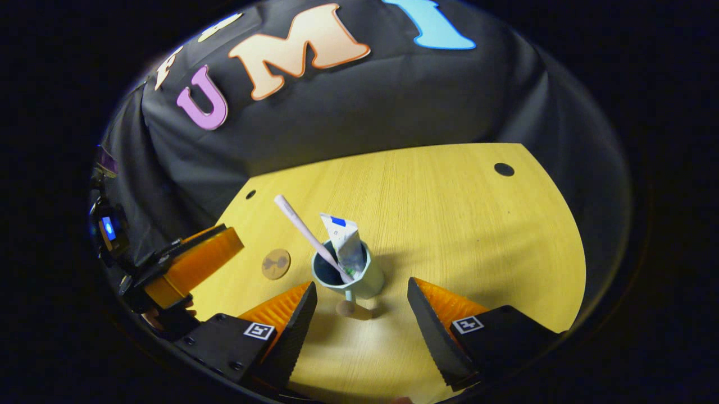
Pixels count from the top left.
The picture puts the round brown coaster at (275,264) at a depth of 13.0 in.
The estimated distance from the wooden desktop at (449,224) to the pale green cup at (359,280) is 7.9 in.
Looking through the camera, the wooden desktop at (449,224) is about 11.4 in away.
